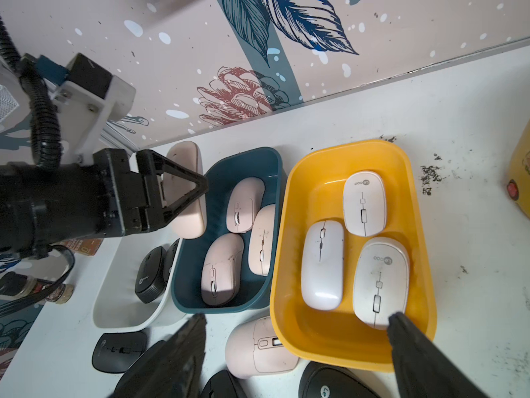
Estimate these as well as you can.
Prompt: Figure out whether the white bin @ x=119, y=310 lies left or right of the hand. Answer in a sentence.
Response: The side of the gripper that the white bin @ x=119, y=310 is on is the left.

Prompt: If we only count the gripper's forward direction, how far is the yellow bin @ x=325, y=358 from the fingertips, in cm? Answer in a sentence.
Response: In the pointing direction, the distance still to close between the jaws and the yellow bin @ x=325, y=358 is 5.9 cm.

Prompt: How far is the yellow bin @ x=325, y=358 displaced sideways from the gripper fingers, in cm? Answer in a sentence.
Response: The off-center distance of the yellow bin @ x=325, y=358 from the gripper centerline is 2.5 cm to the right.

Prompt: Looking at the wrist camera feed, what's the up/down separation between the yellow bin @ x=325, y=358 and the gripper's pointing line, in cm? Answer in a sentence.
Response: The vertical component of the yellow bin @ x=325, y=358's offset from the gripper axis, in the wrist image, is 12.8 cm down.

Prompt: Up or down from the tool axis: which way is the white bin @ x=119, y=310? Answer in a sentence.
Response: To aim directly at the white bin @ x=119, y=310, the end effector must shift, in its own frame, down.

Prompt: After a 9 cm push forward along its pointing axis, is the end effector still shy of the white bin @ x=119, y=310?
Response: Yes.

